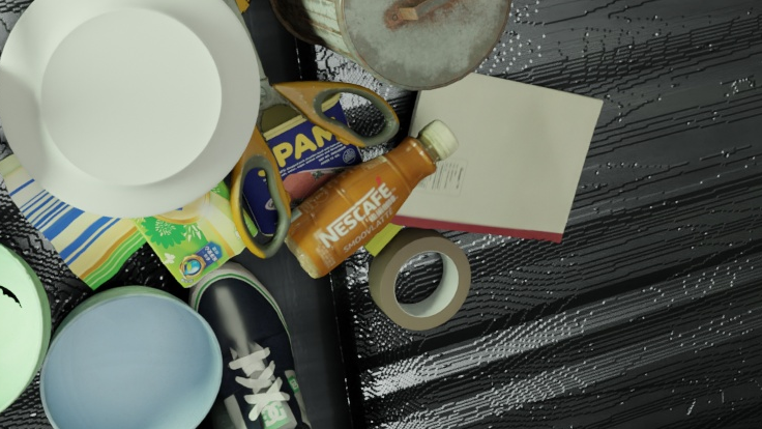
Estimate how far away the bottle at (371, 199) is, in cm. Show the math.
Edge pixels: (294, 256), (450, 130)
Physical span ≈ 16.8 cm
Span in the image = √((450 - 294)² + (256 - 130)²) = 201 px
Focal length ≈ 950 px
Depth = focal length × physical span / span in the image = 950 × 16.8 / 201 = 79.4 cm
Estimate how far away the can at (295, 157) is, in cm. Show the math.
Edge pixels: (243, 202), (347, 116)
Physical span ≈ 11.8 cm
Span in the image = √((347 - 243)² + (202 - 116)²) = 135 px
Depth = focal length × physical span / span in the image = 950 × 11.8 / 135 = 83.0 cm
